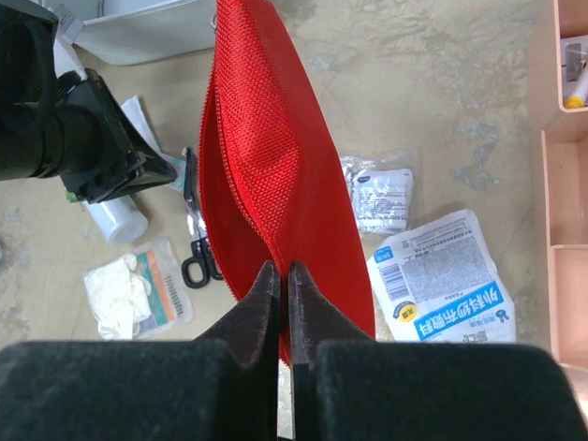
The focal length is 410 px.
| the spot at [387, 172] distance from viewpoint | 13.8 inches |
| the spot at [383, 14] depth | 14.6 inches |
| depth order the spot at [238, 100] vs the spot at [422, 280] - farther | the spot at [422, 280] |
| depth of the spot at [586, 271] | 11.1 inches |
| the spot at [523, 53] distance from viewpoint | 13.0 inches |
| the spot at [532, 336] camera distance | 12.4 inches |
